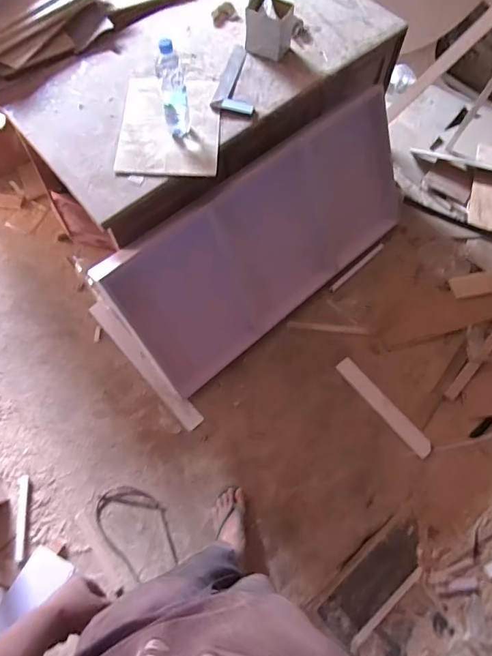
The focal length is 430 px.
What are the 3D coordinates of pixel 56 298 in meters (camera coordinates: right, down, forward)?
(-0.727, -0.114, 1.642)

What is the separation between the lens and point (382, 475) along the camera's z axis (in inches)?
53.55

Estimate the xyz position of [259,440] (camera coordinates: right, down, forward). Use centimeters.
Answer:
(4.6, 38.1, 144.6)

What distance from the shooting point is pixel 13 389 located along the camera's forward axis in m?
1.502

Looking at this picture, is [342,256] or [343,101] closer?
[343,101]

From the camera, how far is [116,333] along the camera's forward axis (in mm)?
1579

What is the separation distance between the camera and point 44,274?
169.9 centimetres

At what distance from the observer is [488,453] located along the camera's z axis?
1407 millimetres

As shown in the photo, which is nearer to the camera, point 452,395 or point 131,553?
point 131,553

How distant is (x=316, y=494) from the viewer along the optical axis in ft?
4.505

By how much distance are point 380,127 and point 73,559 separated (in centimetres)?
174.9

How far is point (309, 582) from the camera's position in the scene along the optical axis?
126.2 centimetres

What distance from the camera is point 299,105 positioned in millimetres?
1306

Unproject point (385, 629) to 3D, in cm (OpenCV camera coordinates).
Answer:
(40.1, 86.4, 121.8)

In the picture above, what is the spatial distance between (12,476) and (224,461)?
68.6cm

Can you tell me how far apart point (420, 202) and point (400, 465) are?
114.7cm

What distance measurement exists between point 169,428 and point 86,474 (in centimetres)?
30.0

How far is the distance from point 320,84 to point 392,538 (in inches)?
55.65

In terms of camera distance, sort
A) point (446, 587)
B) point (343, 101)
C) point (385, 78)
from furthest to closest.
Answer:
point (385, 78) → point (343, 101) → point (446, 587)

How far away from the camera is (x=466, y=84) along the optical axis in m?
2.042

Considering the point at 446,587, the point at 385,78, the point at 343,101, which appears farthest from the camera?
the point at 385,78

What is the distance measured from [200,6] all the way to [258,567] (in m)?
1.843

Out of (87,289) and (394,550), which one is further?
(87,289)
